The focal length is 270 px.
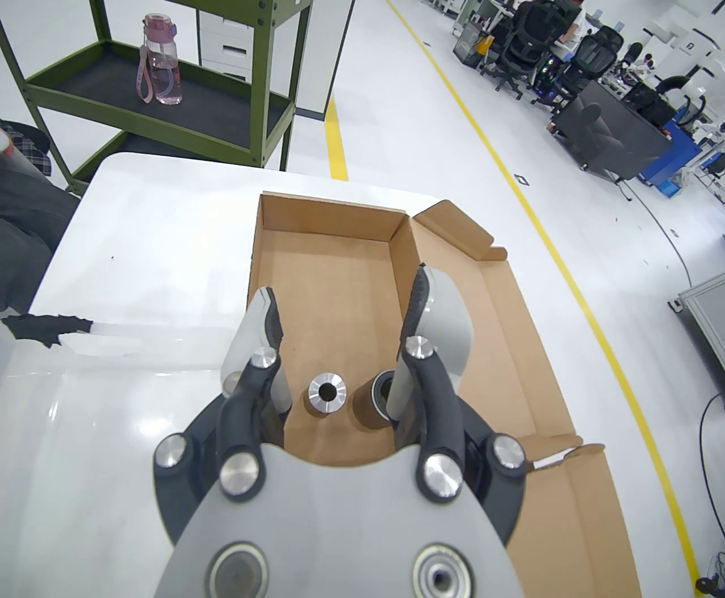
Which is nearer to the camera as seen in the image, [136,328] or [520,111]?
[136,328]

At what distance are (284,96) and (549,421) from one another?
110.2 centimetres

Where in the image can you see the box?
[334,266]

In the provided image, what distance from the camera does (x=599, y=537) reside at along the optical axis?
1.018 ft

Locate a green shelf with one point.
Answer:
(170, 122)

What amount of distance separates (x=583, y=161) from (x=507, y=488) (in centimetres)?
413.2

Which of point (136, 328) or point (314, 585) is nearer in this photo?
point (314, 585)

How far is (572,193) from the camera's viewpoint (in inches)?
95.87

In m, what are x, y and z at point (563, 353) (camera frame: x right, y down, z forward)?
(1.049, 0.330, 1.311)

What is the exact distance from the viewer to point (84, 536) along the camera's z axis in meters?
0.203

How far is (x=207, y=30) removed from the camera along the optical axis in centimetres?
130.0

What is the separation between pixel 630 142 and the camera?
2590mm

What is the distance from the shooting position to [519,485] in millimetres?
63

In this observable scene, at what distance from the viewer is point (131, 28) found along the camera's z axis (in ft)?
5.980

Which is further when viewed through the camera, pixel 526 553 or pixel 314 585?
pixel 526 553

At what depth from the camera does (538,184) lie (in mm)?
2266

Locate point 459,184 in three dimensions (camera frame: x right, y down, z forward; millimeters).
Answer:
(714, -700, 1830)

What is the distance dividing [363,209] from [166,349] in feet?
0.979

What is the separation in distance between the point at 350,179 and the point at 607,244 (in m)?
2.235
